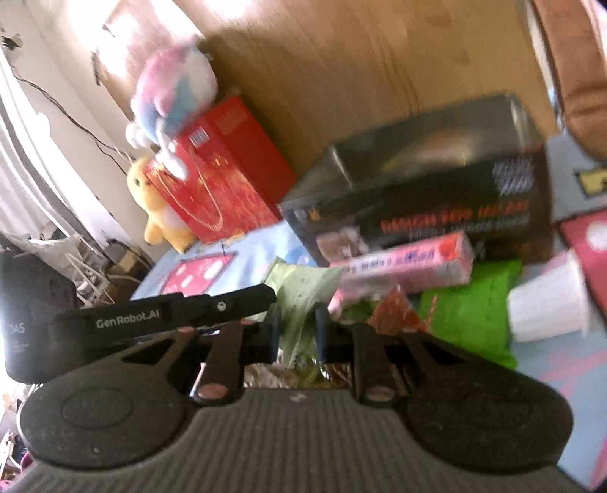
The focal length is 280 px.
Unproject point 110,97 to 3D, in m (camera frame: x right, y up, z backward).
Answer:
(-0.470, 0.367, -0.528)

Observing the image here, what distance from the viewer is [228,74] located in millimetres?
388

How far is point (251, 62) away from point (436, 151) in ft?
0.981

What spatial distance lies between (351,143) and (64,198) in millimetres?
1044

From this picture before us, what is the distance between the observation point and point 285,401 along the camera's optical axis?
5.3cm

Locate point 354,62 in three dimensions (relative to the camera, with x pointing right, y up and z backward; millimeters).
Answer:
(75, 232, -304)

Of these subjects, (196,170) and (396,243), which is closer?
(396,243)

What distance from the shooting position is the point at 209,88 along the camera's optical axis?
0.354 m

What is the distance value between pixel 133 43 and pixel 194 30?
0.565 feet

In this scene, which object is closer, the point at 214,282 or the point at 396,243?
the point at 396,243

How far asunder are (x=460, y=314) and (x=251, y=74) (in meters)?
0.417

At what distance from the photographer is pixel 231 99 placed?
385mm

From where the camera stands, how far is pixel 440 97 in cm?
29.4

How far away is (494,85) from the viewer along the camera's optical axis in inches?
9.64

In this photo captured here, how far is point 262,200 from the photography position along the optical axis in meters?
0.407

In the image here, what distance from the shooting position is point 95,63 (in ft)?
1.490

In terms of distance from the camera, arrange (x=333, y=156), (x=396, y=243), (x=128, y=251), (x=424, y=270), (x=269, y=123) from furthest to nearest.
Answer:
(x=128, y=251) → (x=269, y=123) → (x=333, y=156) → (x=396, y=243) → (x=424, y=270)

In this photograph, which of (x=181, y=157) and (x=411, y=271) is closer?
(x=411, y=271)

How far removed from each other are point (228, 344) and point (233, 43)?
43.2cm

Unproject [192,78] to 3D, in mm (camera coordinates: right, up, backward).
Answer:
(-144, 229, -327)

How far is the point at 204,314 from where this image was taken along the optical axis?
14.1 cm

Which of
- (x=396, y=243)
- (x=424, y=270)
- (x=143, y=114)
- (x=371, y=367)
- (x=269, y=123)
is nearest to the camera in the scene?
(x=371, y=367)

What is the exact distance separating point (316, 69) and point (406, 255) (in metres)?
0.297
